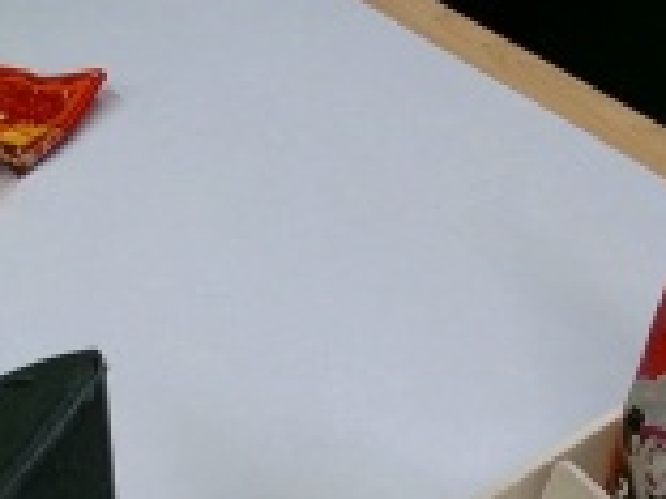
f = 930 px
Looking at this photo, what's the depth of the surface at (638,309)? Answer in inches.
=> Roughly 14.8 in.
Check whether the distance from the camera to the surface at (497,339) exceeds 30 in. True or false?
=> false
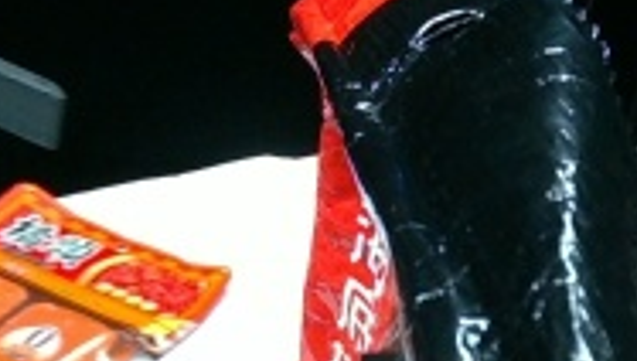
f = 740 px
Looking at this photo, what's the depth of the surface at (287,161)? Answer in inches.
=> Roughly 26.6 in.
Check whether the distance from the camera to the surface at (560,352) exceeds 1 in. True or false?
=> true
